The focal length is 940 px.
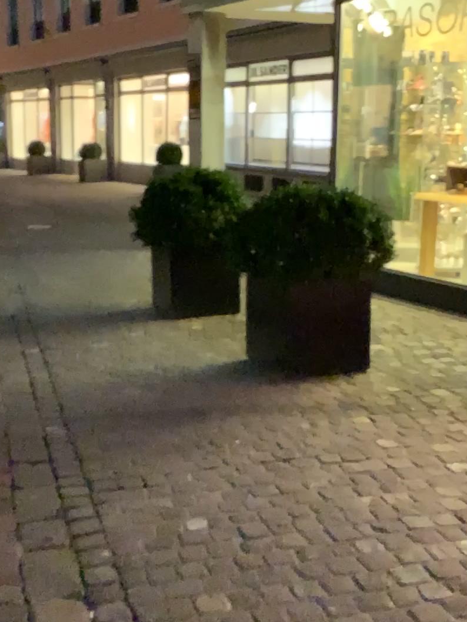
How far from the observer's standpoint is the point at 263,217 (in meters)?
4.69

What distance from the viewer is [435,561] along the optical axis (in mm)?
2789

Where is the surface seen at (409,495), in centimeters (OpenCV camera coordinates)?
(60, 63, 328)

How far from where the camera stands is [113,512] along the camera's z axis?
3.16 meters

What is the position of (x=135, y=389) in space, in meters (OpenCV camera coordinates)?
(-0.48, 0.38, 4.61)

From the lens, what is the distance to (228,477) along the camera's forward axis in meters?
3.47

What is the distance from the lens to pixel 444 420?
13.3 feet

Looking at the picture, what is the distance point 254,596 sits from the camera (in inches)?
102

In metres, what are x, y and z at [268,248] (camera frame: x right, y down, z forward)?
(0.17, -0.32, 4.72)

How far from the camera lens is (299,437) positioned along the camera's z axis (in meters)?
3.89

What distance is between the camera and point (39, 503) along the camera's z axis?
3199 millimetres

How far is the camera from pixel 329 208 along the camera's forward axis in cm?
462
